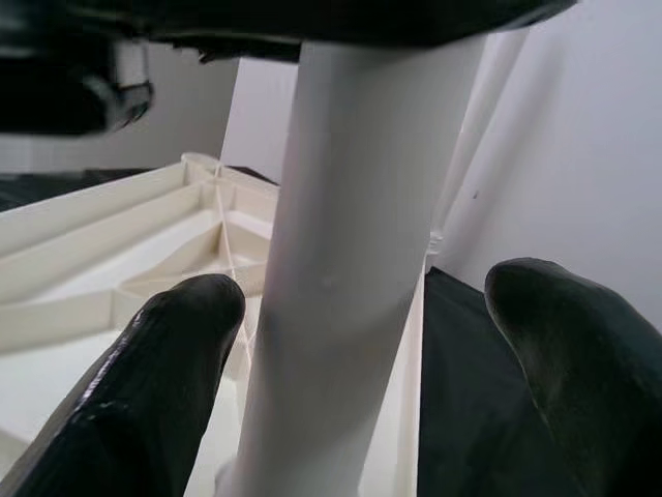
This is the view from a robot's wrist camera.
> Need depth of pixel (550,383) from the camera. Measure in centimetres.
7.6
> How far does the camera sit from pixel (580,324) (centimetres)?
7.0
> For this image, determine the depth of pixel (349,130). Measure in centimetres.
7.6
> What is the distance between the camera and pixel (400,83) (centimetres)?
7.1
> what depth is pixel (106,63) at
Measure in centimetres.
6.7
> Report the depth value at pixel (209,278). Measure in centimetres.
8.7
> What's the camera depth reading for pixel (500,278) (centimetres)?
9.5
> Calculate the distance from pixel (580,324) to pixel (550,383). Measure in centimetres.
1.3
